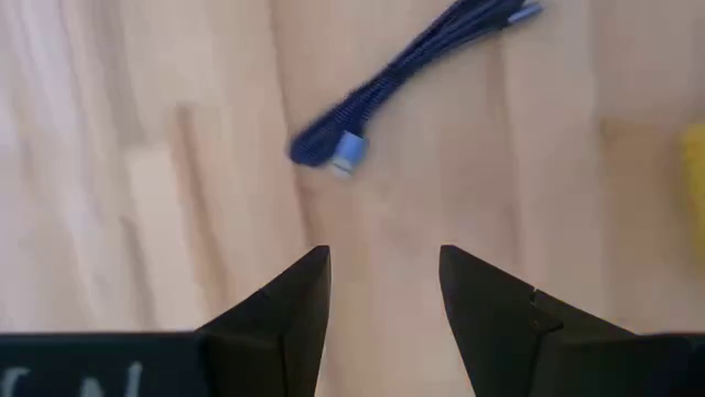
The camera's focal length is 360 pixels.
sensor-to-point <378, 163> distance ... 23.1 cm
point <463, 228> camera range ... 22.5 cm
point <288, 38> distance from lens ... 23.1 cm
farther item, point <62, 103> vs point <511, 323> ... Point <62, 103>
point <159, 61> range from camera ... 25.3 cm
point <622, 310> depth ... 21.3 cm
